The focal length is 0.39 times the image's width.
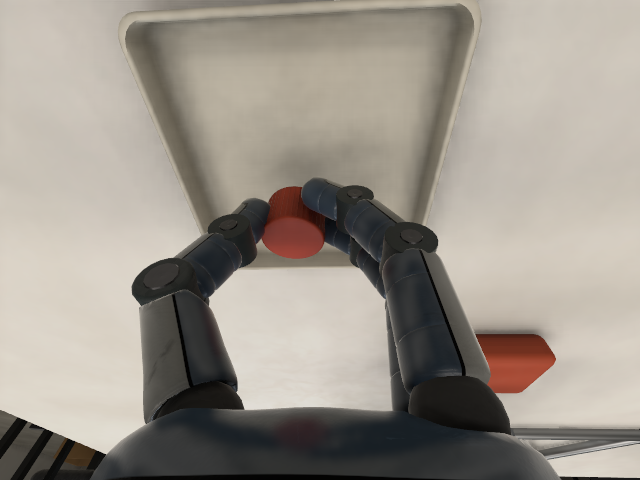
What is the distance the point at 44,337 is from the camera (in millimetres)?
285

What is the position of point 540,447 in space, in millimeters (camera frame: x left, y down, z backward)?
(-440, 414, -529)

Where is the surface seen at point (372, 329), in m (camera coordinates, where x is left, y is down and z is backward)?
(-0.052, 0.088, -0.261)

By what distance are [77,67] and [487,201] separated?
0.23 metres

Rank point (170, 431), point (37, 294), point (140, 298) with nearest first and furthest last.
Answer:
1. point (170, 431)
2. point (140, 298)
3. point (37, 294)

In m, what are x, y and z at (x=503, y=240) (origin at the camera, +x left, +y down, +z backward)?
(-0.128, 0.000, -0.184)

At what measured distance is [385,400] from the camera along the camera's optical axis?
15.06 inches

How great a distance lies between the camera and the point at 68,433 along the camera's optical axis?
53.3cm

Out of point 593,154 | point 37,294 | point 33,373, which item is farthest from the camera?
point 33,373

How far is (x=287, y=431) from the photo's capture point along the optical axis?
39mm

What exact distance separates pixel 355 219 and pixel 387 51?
0.08 metres

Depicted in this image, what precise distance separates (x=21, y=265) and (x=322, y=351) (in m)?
0.27

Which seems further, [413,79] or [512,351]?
[512,351]

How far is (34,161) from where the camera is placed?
0.15 meters

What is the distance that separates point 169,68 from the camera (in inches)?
4.59

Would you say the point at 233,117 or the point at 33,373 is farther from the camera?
the point at 33,373

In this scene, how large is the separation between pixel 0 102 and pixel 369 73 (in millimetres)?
183

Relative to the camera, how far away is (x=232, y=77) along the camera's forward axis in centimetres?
11.9

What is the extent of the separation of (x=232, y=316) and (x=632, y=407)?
0.57 m

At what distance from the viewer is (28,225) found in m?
0.18

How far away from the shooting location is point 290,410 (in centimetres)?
4.6

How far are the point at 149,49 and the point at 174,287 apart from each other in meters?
0.10

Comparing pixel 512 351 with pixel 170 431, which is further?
pixel 512 351
